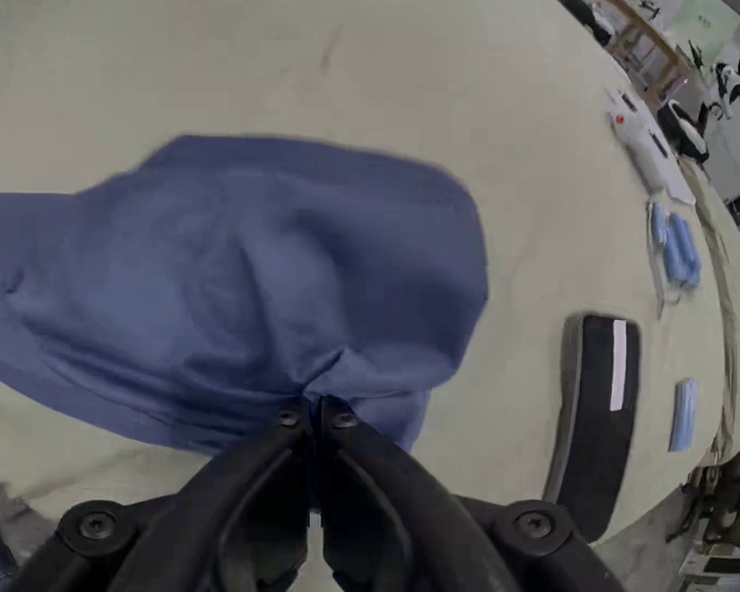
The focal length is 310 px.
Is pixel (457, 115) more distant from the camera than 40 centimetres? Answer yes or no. No
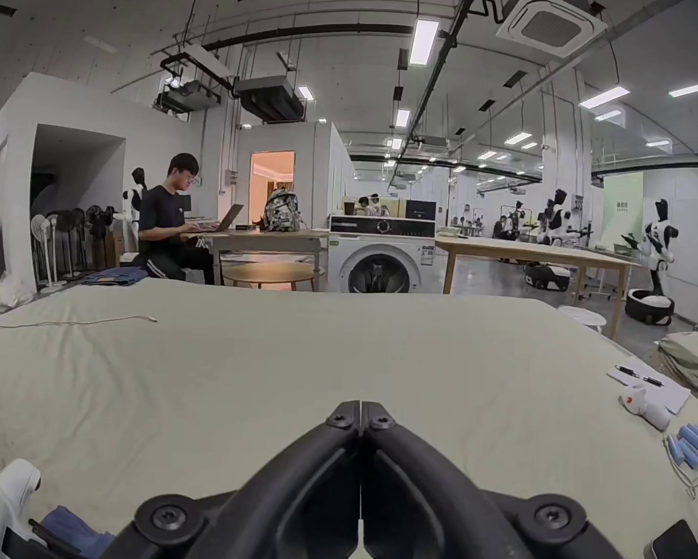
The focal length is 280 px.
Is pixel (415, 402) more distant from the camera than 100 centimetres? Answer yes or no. No
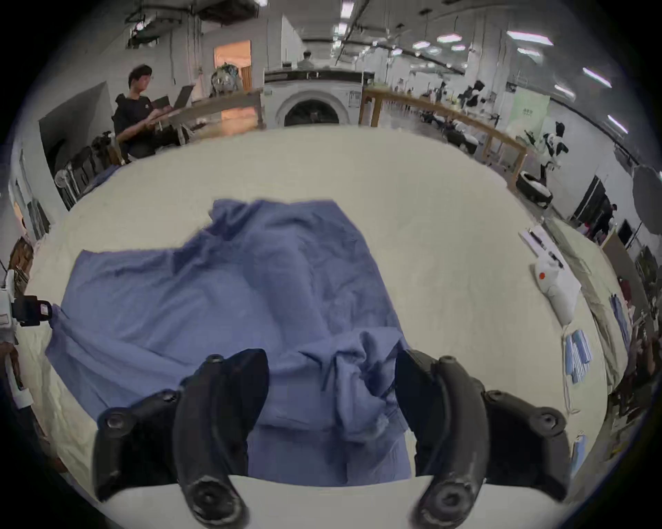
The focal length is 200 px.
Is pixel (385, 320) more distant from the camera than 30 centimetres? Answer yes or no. No
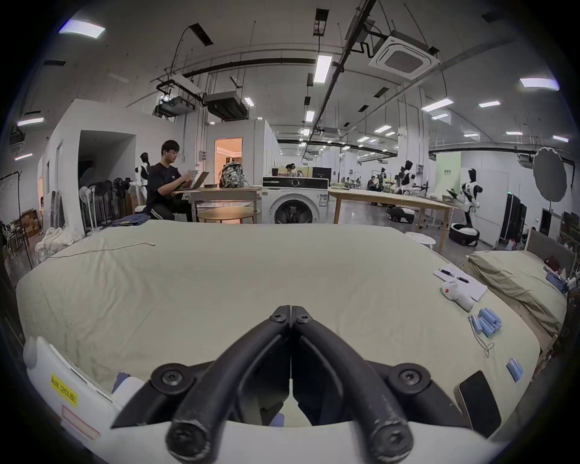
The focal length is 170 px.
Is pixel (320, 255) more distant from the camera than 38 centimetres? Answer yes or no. Yes
